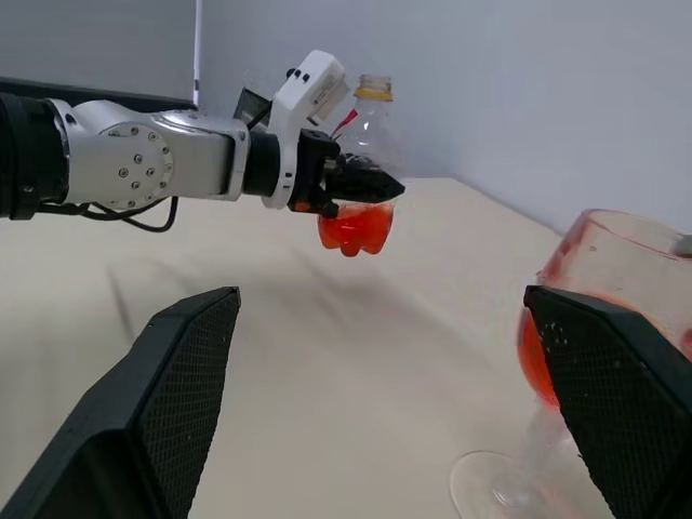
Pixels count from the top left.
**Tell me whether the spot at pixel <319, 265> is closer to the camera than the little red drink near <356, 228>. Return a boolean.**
False

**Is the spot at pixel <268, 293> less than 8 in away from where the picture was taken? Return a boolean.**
False

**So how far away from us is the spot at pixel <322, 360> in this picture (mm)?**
~337 mm

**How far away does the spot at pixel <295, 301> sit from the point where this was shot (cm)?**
~39.6 cm

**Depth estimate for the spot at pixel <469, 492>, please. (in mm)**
~259 mm

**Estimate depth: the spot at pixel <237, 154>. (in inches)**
~12.0 in

